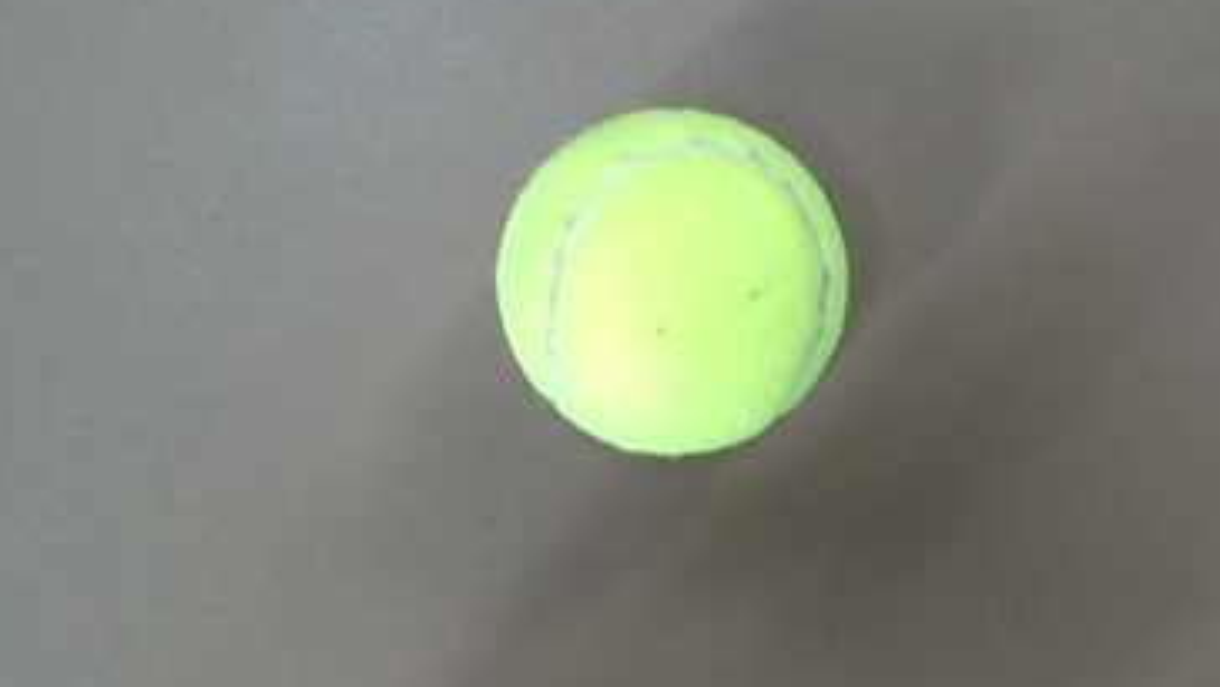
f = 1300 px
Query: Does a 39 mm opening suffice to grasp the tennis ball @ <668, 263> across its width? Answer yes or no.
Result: No.
